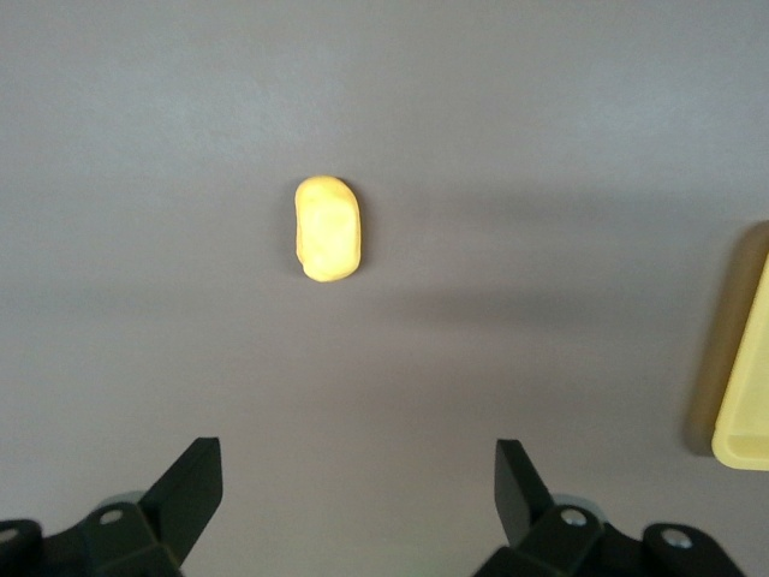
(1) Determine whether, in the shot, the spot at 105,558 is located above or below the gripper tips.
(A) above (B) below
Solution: B
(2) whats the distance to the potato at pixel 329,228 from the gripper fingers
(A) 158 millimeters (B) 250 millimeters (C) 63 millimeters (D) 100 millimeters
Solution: B
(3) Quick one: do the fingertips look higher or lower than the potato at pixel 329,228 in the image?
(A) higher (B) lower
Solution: B
